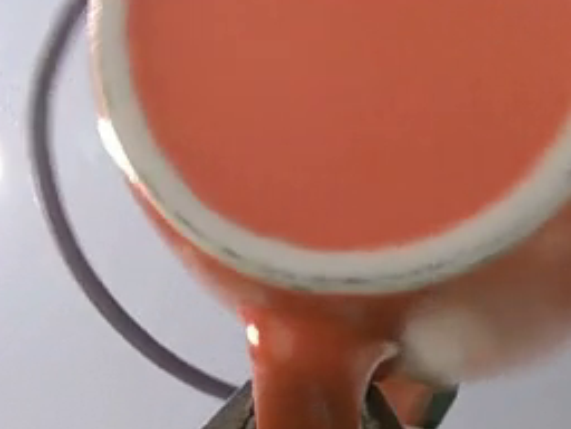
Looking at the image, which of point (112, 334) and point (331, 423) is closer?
point (331, 423)

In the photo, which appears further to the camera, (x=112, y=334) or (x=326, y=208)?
(x=112, y=334)

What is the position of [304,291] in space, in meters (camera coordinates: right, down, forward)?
(0.002, 0.009, 0.101)

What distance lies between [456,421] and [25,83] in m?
0.55

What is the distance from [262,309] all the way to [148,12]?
3.9cm

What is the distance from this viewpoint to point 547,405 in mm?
843

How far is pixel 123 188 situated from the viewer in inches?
34.91

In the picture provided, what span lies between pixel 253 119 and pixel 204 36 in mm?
12

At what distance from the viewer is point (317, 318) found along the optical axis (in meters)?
0.11

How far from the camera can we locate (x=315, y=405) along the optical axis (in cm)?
11.4

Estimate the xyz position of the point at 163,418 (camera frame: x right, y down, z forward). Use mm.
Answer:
(-131, 221, 941)

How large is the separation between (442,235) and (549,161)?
1.4cm

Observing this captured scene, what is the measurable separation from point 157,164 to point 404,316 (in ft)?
0.11

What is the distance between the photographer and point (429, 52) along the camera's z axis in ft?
0.33

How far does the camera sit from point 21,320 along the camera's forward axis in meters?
0.95

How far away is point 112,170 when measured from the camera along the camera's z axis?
885mm

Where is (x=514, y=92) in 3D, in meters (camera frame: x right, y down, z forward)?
(0.026, -0.013, 0.098)

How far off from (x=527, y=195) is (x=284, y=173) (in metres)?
0.03

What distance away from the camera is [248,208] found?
10.2 centimetres

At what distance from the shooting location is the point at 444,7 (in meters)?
0.10
